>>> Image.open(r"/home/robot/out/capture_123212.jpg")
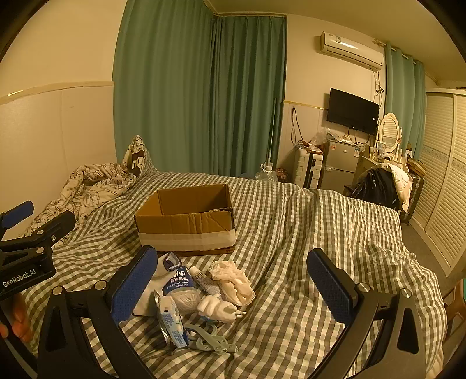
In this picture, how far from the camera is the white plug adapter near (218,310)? About 24 cm.
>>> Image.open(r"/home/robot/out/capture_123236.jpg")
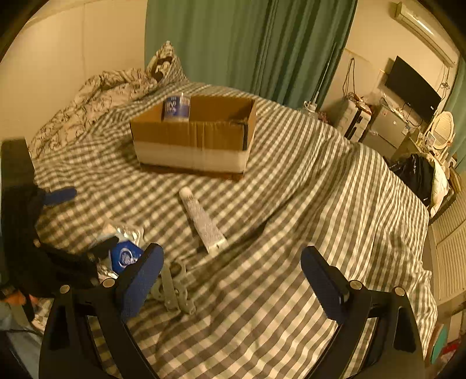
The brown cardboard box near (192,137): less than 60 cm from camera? Yes.
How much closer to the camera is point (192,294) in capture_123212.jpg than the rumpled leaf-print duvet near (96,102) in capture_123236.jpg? 17 cm.
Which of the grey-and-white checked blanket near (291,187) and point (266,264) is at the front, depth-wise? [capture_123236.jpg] Point (266,264).
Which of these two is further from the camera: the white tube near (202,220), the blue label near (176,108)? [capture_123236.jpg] The blue label.
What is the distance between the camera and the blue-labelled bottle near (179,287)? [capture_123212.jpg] About 27 cm.
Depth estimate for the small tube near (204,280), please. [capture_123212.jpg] About 32 cm.
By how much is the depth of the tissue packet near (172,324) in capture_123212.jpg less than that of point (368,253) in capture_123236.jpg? 5 cm.
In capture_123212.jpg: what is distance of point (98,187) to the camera About 54 cm.
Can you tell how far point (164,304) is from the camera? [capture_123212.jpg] About 20 cm.
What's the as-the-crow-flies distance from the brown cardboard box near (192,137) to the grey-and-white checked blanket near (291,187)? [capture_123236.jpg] About 21 cm.
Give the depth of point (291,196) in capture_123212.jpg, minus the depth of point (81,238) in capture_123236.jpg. 43 cm.
